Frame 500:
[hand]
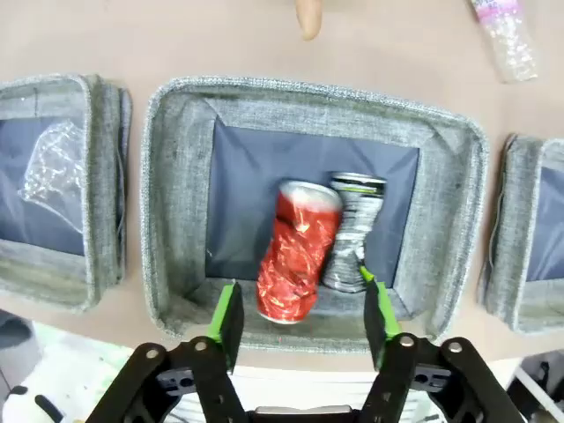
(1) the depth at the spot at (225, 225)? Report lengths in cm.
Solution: 31.7
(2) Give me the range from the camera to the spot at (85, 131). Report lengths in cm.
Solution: 21.5
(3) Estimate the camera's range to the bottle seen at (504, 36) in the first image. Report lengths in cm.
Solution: 25.3
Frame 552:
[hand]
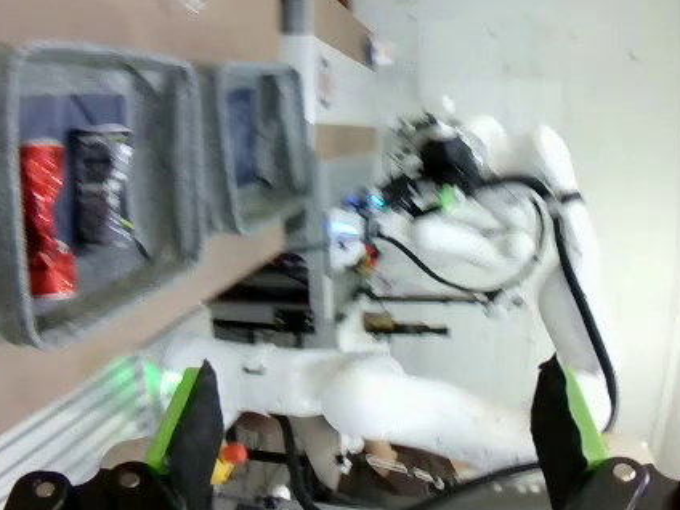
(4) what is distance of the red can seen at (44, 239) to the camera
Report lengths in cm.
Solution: 41.7
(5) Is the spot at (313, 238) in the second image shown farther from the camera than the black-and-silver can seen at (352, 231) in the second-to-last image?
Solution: Yes.
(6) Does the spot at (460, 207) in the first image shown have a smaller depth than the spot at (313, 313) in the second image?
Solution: Yes.
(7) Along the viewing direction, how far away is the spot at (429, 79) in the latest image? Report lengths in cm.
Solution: 362.9
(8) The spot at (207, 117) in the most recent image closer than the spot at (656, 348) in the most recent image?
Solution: Yes.
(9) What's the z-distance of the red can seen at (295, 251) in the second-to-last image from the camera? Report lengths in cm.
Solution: 25.9
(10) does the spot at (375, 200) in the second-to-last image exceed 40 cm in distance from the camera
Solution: No.
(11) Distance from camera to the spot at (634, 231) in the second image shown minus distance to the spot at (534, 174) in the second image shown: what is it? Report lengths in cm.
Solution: 258.9
